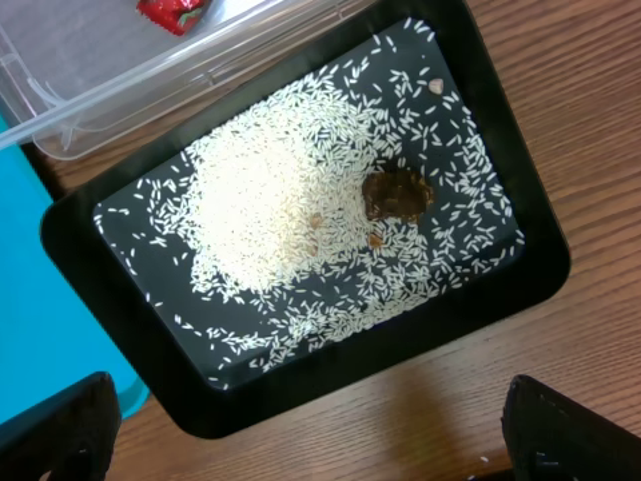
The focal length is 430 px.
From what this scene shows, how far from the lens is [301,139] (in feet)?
0.87

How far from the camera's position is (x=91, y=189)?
0.27m

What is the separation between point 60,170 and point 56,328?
0.12 metres

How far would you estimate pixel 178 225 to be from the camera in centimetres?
28.8

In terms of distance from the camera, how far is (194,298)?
30.4 cm

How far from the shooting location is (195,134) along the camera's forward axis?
0.27 m

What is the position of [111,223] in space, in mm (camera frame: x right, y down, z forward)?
(-142, -11, 290)

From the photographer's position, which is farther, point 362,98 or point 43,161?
point 43,161

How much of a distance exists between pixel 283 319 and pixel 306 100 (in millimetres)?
149

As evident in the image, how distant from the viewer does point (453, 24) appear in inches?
8.98

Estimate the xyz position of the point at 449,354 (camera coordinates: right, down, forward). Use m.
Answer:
(0.092, 0.082, 0.312)

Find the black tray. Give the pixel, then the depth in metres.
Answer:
(513, 289), 0.278 metres

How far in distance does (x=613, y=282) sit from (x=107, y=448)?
0.31m

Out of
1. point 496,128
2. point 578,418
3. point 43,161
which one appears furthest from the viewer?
point 43,161

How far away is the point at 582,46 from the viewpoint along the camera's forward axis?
9.75 inches

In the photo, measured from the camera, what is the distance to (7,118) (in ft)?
0.87

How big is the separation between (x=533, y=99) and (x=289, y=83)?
5.71 inches

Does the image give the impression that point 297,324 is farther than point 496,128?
Yes
